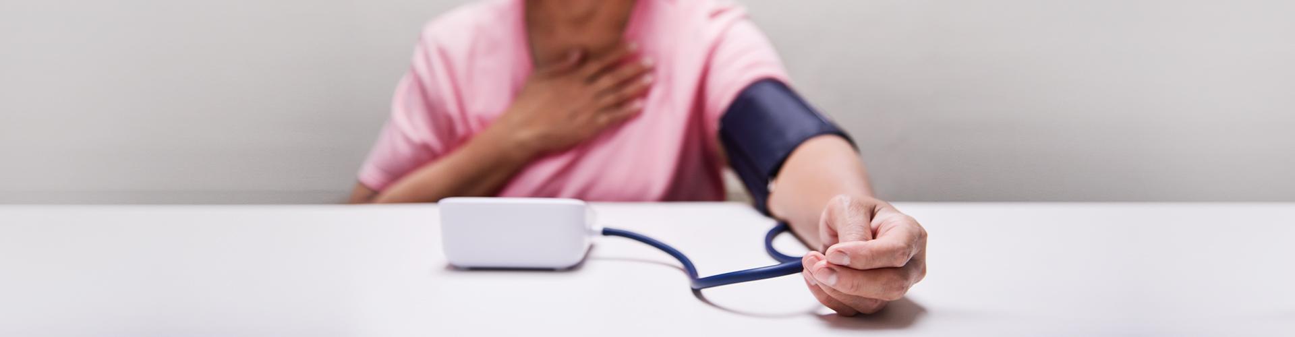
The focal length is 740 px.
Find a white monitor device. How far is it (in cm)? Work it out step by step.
Pixel: (514, 232)
Edges: (440, 231), (591, 234)
Apparent size = √((591 - 440)² + (234 - 231)²) = 151 px
Physical size ≈ 10.4 cm
Distance = focal length · physical size / apparent size = 740 · 10.4 / 151 = 51.0 cm
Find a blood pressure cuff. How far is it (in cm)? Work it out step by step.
Pixel: (768, 134)
Edges: (741, 176), (794, 92)
Apparent size = √((794 - 741)² + (176 - 92)²) = 99 px
Physical size ≈ 12.0 cm
Distance = focal length · physical size / apparent size = 740 · 12.0 / 99 = 89.7 cm
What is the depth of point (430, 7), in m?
1.170
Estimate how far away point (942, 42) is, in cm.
111.5
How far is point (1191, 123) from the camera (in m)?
0.835
